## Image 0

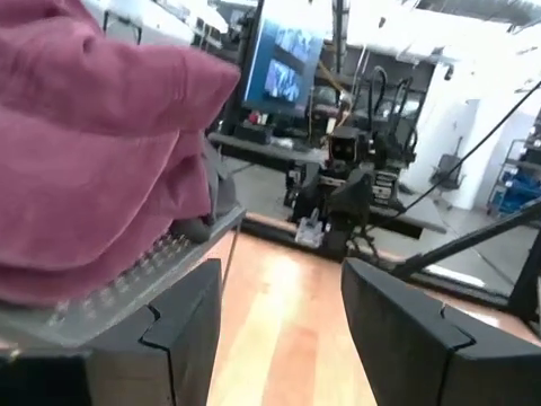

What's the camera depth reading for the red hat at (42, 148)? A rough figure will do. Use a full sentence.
The z-distance from the camera to the red hat at (42, 148) is 17cm.
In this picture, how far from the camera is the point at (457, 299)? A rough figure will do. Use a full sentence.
In this image, the depth of the point at (457, 299) is roughly 72cm.
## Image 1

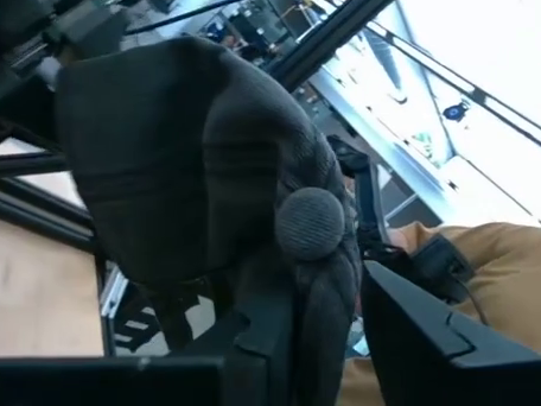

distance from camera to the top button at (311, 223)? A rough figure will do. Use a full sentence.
The photo places the top button at (311, 223) at a depth of 9cm.
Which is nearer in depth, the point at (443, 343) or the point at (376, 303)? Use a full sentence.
Of the point at (443, 343) and the point at (376, 303), nearest the camera position is the point at (443, 343).
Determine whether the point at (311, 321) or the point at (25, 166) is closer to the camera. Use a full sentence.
Of the point at (311, 321) and the point at (25, 166), the shallower in depth is the point at (311, 321).
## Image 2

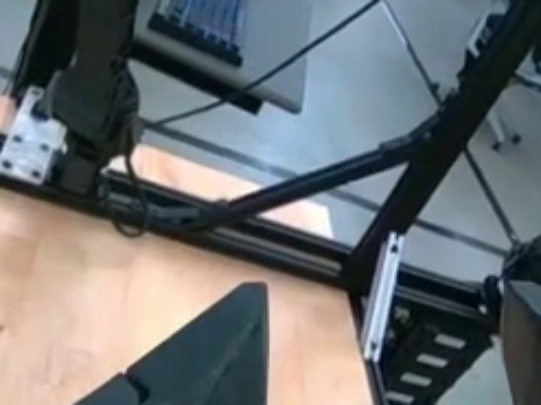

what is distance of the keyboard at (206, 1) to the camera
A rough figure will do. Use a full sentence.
From the viewpoint of this photo, the keyboard at (206, 1) is 127cm away.
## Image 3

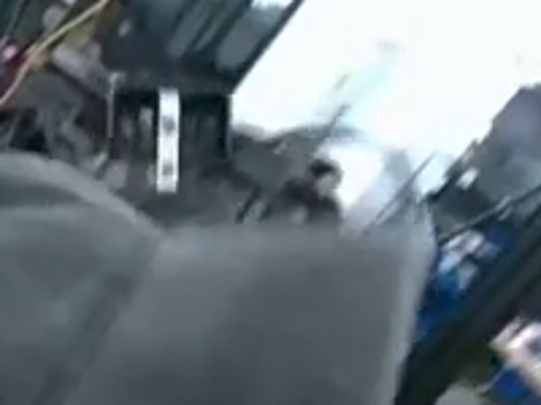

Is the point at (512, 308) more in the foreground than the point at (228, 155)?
No
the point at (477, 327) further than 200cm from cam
No
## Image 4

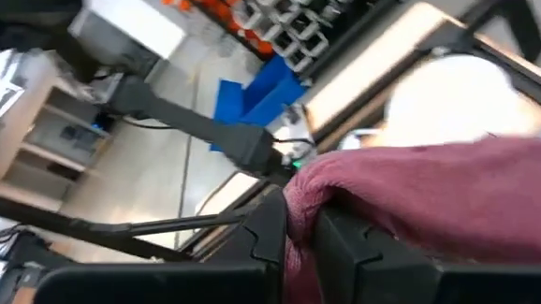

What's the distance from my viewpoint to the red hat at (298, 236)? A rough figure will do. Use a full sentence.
From the lens, the red hat at (298, 236) is about 9cm away.
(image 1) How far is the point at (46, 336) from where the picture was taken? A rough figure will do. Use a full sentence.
The distance from the camera to the point at (46, 336) is 44cm.
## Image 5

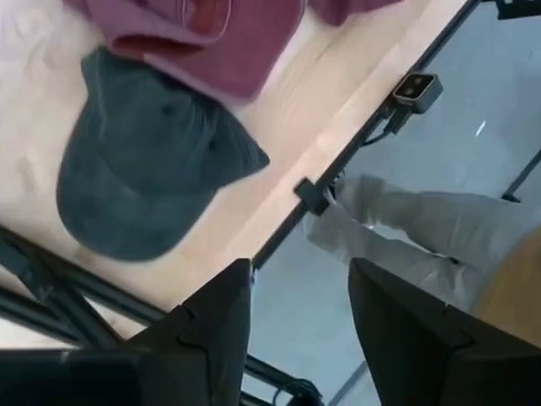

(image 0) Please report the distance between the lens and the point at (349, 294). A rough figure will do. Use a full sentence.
The camera sees the point at (349, 294) at a depth of 10cm.
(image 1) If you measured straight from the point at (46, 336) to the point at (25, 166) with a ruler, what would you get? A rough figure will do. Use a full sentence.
distance from the point at (46, 336) to the point at (25, 166) is roughly 20cm
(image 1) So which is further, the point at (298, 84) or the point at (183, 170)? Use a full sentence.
Comparing the point at (183, 170) and the point at (298, 84), the more distant object is the point at (298, 84).
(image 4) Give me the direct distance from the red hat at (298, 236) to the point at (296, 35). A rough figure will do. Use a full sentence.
Between the red hat at (298, 236) and the point at (296, 35), the distance is 213cm.
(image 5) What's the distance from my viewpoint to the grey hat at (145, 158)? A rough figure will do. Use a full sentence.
The range from the camera to the grey hat at (145, 158) is 32cm.
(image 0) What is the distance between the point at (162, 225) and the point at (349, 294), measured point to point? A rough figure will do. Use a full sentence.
The distance from the point at (162, 225) to the point at (349, 294) is 18cm.
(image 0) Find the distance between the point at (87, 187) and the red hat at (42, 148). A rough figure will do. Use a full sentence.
In the real scene, the point at (87, 187) and the red hat at (42, 148) are separated by 3cm, point to point.
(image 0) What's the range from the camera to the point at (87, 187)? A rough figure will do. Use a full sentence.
The point at (87, 187) has a depth from the camera of 18cm.
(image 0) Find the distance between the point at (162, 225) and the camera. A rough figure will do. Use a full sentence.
From the lens, the point at (162, 225) is about 25cm away.
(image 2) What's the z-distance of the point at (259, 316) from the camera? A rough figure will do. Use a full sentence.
The photo places the point at (259, 316) at a depth of 9cm.
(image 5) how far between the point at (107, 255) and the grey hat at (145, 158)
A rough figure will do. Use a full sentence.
Going straight from the point at (107, 255) to the grey hat at (145, 158) covers 11cm.
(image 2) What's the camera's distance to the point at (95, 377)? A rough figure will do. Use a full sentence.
Relative to the camera, the point at (95, 377) sits at a depth of 64cm.
